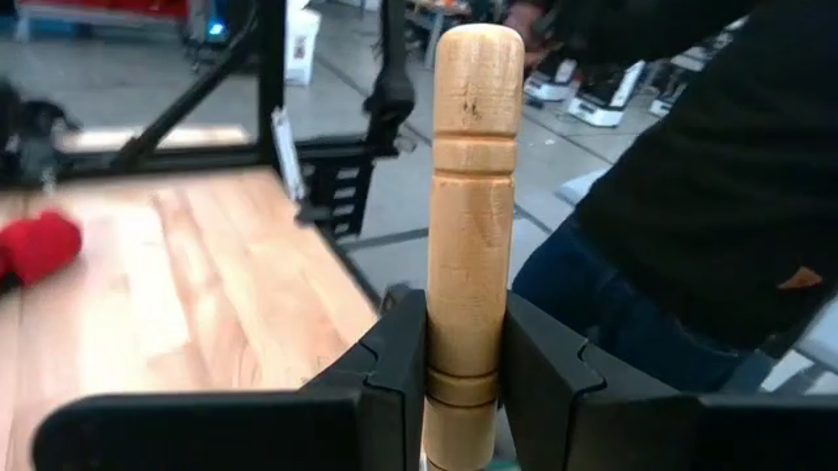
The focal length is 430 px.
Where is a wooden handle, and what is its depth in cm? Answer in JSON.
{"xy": [481, 47], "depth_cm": 7.3}
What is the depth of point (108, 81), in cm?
302.3
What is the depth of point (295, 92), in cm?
369.4
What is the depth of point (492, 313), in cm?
8.4
